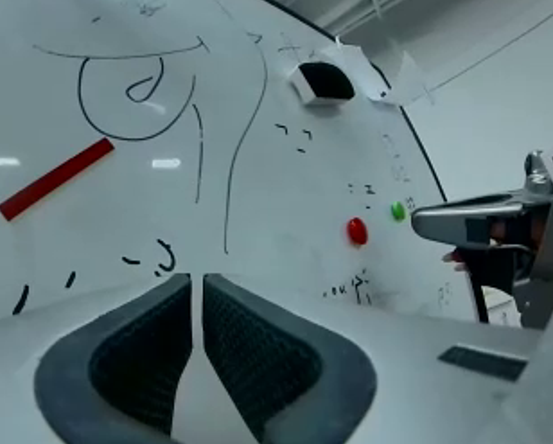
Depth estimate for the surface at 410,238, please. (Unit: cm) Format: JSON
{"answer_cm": 43.3}
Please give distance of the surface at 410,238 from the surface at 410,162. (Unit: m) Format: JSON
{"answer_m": 0.216}
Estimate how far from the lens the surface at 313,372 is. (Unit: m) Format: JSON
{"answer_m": 0.072}
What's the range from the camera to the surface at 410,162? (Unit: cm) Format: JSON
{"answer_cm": 57.5}
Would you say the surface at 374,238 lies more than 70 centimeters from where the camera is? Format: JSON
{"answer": false}
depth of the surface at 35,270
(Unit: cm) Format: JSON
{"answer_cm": 10.4}
